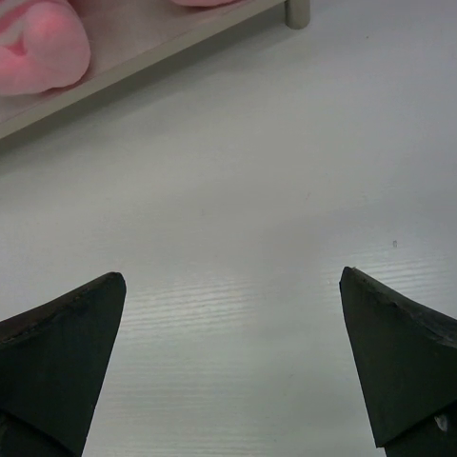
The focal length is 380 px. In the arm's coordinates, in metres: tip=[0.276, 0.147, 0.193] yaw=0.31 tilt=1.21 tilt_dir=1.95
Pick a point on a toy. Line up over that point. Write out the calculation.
Toy: at (29, 48)
Spot straight below the gripper: (280, 321)
Offset right in the picture ≈ -0.155 m
Offset up in the picture ≈ 0.182 m
Picture right, in the arm's axes = (cos(yaw), sin(yaw)) = (cos(0.31), sin(0.31)) = (0.952, 0.305)
Picture up, in the arm's axes = (-sin(yaw), cos(yaw)) = (-0.305, 0.952)
Move = offset right × picture right + offset up × picture up = -0.155 × (0.952, 0.305) + 0.182 × (-0.305, 0.952) = (-0.203, 0.126) m
New position = tip + move = (0.276, 0.147) + (-0.203, 0.126) = (0.073, 0.273) m
Length of the move = √((-0.203)² + 0.126²) = 0.239 m
Already lined up (within 0.02 m)? 0.239 ≥ 0.02, so no
